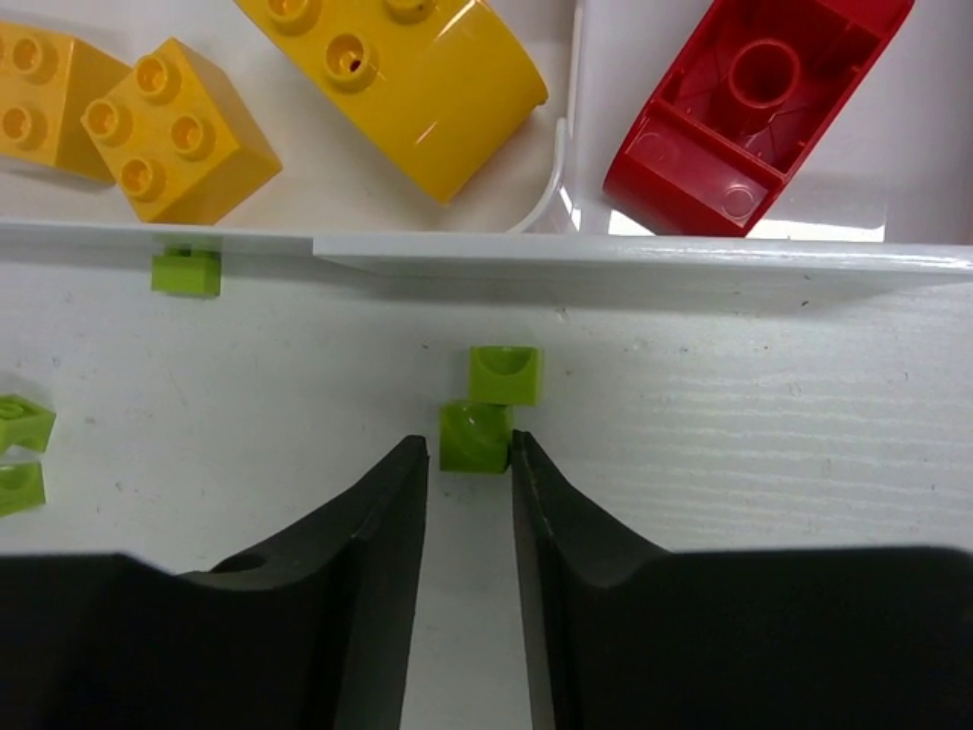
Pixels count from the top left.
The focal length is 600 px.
Does the yellow brick at pixel <174, 130> fit in 2 cm of space side to side?
no

If you measured straight from the white tray at pixel <884, 189> to the short green brick at pixel <505, 373> with a ruler, what would you get?
Looks like 9.3 cm.

Please work out how wide the short green brick at pixel <505, 373> is.
Just about 1.6 cm.

